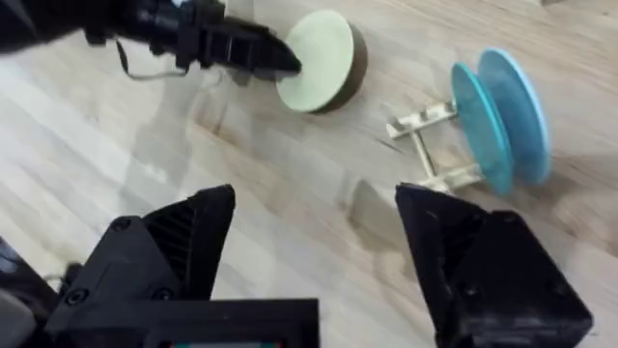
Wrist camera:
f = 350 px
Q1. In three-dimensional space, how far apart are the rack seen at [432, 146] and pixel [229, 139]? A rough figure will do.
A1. about 10 inches

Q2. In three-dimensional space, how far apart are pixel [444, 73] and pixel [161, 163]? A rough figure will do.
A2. about 15 inches

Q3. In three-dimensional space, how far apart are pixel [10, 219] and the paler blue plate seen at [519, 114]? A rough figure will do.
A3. about 31 inches

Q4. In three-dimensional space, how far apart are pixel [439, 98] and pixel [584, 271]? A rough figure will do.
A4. about 8 inches

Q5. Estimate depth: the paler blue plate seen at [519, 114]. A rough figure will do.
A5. about 10 inches

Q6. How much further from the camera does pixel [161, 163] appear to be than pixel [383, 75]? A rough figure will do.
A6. about 4 inches

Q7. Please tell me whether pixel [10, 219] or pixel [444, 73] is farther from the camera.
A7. pixel [10, 219]

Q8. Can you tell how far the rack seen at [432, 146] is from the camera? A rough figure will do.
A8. about 15 inches

